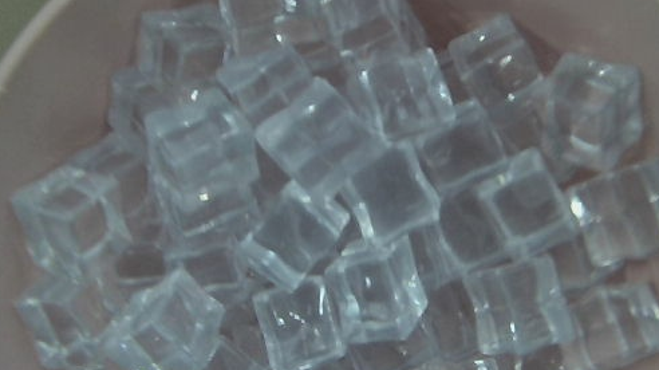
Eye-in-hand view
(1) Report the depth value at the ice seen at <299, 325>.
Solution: About 17.9 centimetres.
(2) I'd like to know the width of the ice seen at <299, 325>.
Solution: About 2.1 centimetres.
